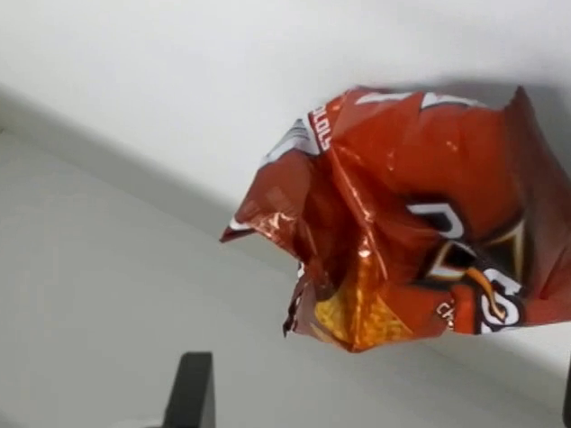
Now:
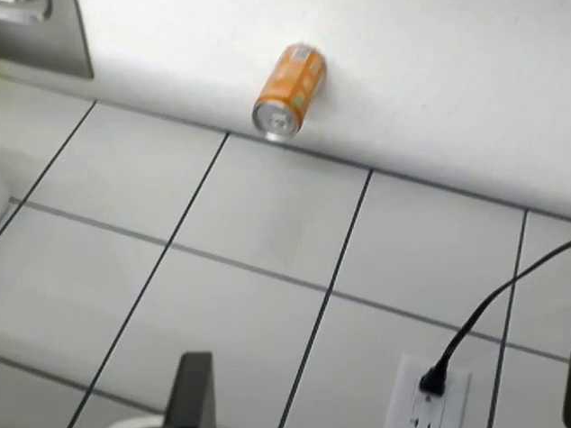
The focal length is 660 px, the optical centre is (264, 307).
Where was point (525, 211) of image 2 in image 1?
out of view
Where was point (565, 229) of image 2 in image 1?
out of view
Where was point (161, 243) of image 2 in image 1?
out of view
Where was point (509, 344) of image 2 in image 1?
out of view
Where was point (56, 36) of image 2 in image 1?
out of view
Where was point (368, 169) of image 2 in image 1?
out of view
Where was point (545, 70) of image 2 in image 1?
out of view
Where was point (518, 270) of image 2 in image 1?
out of view
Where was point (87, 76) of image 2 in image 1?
out of view
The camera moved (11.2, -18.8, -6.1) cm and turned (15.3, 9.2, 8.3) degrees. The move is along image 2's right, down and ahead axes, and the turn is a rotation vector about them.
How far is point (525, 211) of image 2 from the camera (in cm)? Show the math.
Match in image 1: out of view, so can't triangulate
Estimated depth ≈ 81.4 cm
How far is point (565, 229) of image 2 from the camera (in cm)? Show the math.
Match in image 1: out of view, so can't triangulate
Estimated depth ≈ 80.0 cm
